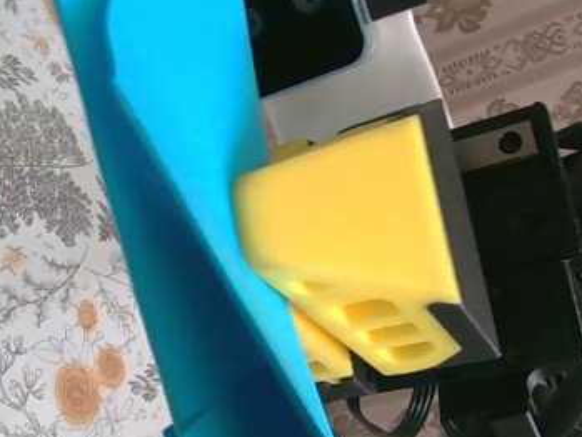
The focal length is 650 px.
**Please tell me the depth of the spot at [376, 34] as seen from the camera. Report lengths in millimetres. No need to be exact. Format: JSON**
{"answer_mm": 180}

**Report the depth value at the spot at [559, 259]. Report lengths in millimetres. No need to be exact. Format: JSON**
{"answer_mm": 155}

**Where along the depth axis is the spot at [506, 49], counting from the camera, in millimetres? No need to be exact. Format: JSON**
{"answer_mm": 656}

